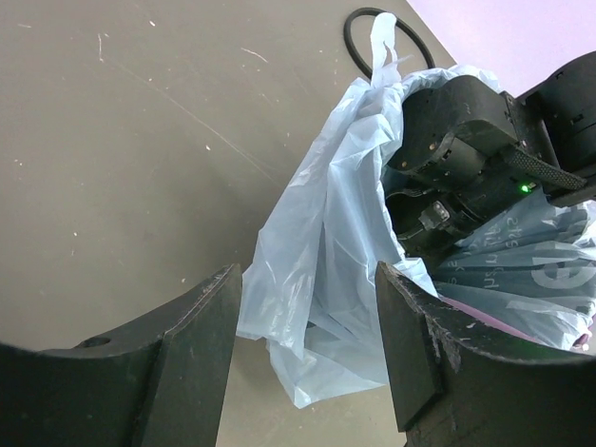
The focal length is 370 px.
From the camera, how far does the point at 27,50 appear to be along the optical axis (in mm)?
393

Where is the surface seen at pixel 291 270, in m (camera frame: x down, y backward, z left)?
(0.028, -0.218, 0.004)

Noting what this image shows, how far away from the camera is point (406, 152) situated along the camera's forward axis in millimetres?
237

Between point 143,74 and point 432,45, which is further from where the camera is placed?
point 432,45

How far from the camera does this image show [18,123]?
36.2 cm

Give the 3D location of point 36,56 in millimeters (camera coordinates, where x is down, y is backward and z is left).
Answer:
(-177, -395, 277)

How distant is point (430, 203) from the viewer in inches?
11.57

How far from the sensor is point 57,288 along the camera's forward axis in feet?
1.06

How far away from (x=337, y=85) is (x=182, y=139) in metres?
0.27

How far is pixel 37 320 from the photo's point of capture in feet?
1.02

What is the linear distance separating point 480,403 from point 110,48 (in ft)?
1.67

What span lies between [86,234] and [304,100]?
1.099ft

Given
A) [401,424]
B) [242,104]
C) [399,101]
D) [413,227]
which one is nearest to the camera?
[401,424]

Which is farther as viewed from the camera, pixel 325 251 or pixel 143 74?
pixel 143 74

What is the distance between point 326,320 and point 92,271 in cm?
23.1

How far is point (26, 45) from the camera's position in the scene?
1.296ft

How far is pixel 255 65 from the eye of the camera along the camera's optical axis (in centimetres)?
52.0

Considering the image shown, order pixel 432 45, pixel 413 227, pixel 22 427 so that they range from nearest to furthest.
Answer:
pixel 22 427 → pixel 413 227 → pixel 432 45

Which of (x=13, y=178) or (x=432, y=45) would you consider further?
(x=432, y=45)

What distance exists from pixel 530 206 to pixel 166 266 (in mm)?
330

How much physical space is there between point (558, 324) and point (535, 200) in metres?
0.10

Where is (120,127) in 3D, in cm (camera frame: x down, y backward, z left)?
(-10.3, -40.3, 19.3)

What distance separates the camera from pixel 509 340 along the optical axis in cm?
7.5
